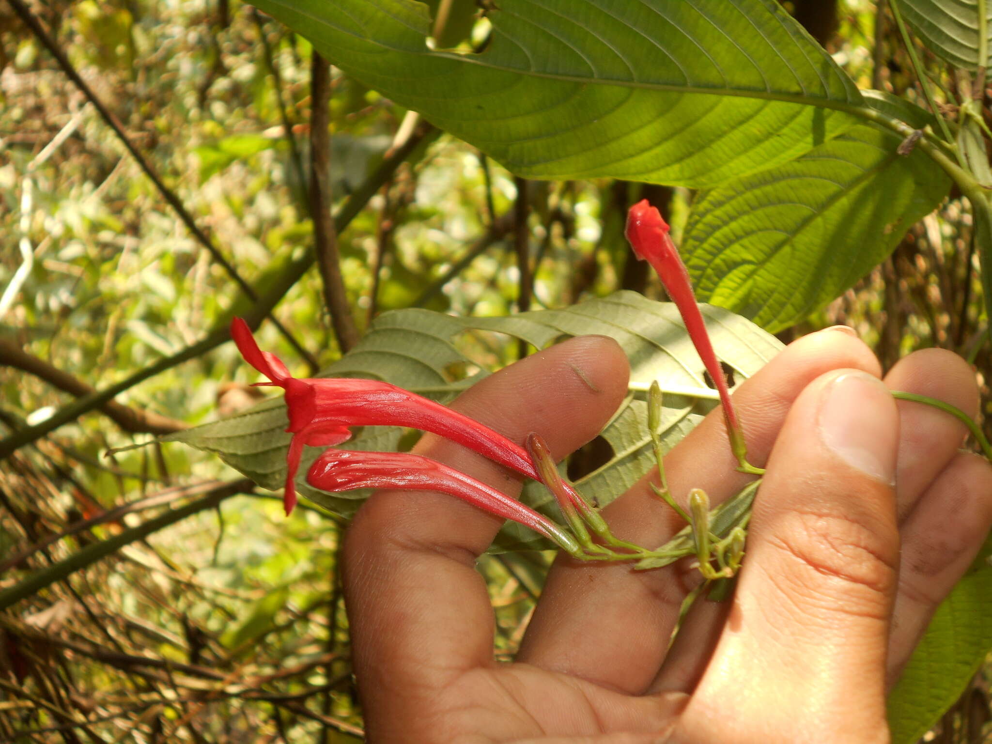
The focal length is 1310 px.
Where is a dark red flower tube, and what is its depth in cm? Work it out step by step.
Position in the image: (368, 407)
Opposite edges: (234, 341), (594, 517)
Apparent size = sqrt((594 - 234)^2 + (517 - 341)^2) = 401 px
Actual size ≈ 6.4 cm
Distance from the camera = focal length * actual size / apparent size = 1310 * 6.4 / 401 = 20.9 cm
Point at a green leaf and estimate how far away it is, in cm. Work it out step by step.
Position in the image: (439, 351)
Opposite edges: (171, 436), (781, 346)
Apparent size = sqrt((781 - 171)^2 + (436 - 346)^2) = 617 px
Actual size ≈ 10.9 cm
Distance from the camera = focal length * actual size / apparent size = 1310 * 10.9 / 617 = 23.1 cm
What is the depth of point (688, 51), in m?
0.202
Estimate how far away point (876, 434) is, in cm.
19.8
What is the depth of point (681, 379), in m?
0.230
